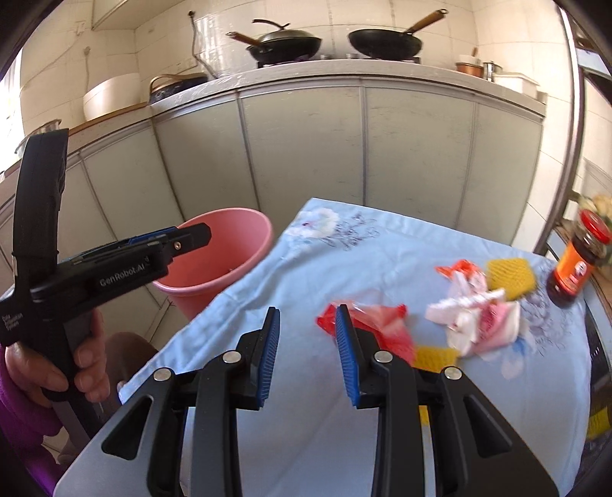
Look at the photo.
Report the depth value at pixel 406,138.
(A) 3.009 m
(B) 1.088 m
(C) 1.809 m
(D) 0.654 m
D
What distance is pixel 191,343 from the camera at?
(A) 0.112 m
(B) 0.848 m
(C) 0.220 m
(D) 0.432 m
C
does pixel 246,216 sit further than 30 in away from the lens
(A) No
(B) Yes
A
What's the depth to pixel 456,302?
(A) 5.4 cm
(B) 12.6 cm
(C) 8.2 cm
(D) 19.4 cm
D
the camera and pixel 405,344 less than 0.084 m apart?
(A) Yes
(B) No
B
